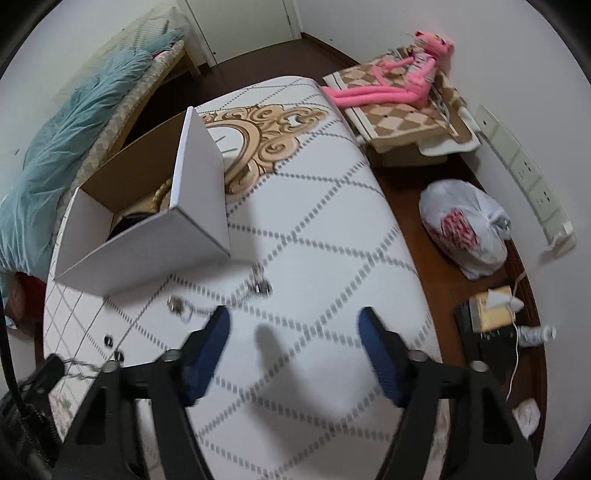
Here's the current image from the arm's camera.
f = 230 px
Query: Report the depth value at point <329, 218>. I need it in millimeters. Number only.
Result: 167
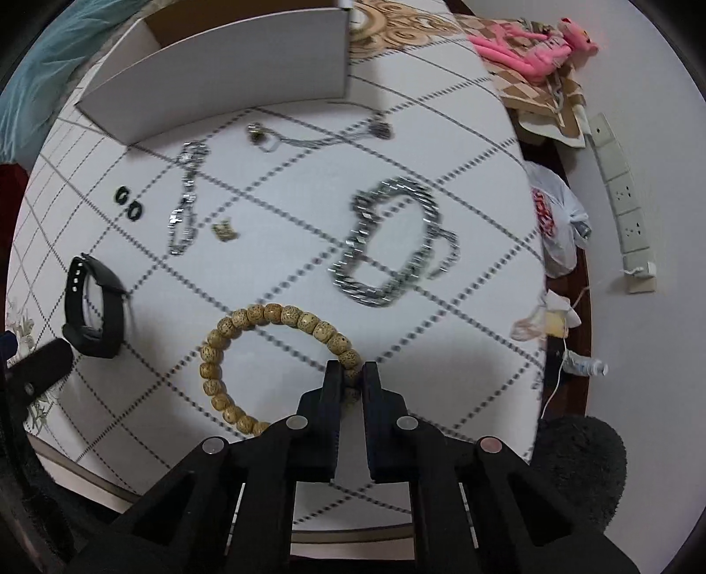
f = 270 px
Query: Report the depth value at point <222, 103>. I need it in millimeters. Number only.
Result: 131
